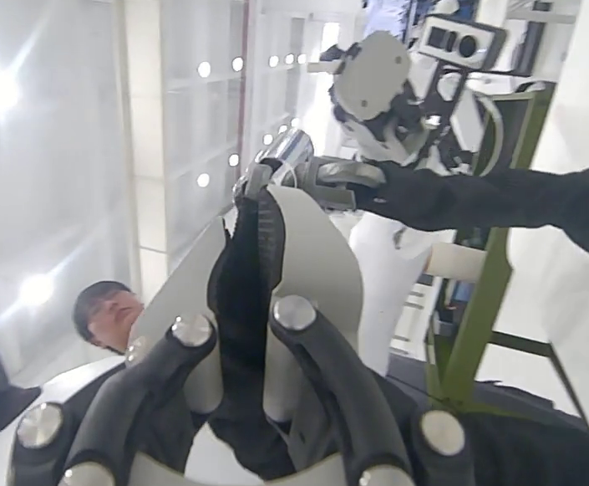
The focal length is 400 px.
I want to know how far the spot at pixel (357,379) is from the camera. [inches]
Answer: Around 3 inches.
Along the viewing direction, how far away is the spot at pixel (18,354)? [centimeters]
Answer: Maybe 358 centimeters.
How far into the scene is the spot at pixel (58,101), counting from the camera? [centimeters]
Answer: Looks like 343 centimeters.
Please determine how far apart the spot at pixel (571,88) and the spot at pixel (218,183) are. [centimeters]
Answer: That's roughly 536 centimeters.
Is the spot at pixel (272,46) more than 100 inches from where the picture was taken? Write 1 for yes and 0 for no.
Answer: 1
